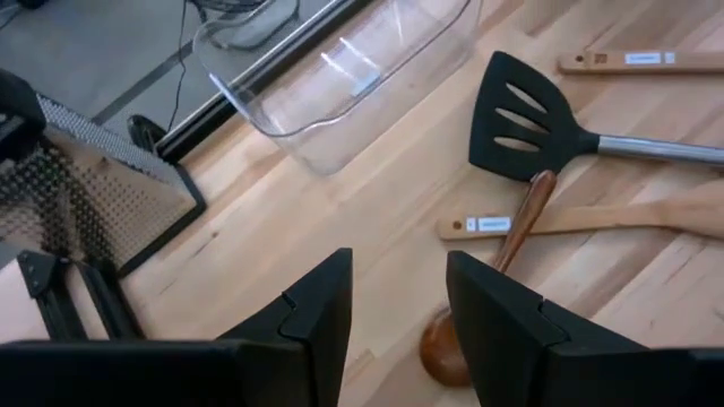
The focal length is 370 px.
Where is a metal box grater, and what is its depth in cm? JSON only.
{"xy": [98, 202], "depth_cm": 33.0}
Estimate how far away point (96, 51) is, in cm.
191.7
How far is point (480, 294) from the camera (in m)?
0.078
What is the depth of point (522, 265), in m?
0.326
